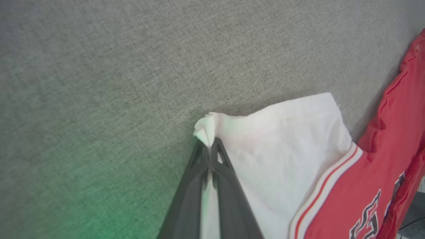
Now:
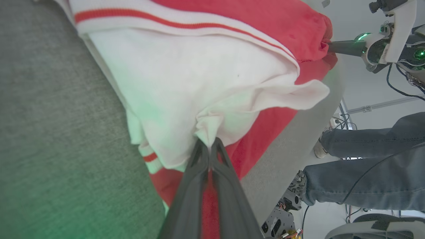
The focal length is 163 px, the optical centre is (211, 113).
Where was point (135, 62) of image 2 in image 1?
out of view
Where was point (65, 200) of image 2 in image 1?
out of view
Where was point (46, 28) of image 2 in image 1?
out of view
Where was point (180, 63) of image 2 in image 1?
out of view
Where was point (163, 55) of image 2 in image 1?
out of view
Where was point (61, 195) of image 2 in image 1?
out of view
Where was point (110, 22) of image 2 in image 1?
out of view
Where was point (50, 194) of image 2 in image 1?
out of view
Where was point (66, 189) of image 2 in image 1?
out of view
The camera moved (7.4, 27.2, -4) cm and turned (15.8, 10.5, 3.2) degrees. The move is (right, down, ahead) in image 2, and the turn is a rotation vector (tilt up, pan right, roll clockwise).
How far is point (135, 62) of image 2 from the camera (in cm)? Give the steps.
Match in image 1: out of view, so can't triangulate
Estimated depth ≈ 9.0 cm
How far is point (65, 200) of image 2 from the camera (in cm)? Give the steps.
Match in image 1: out of view, so can't triangulate
Estimated depth ≈ 7.3 cm
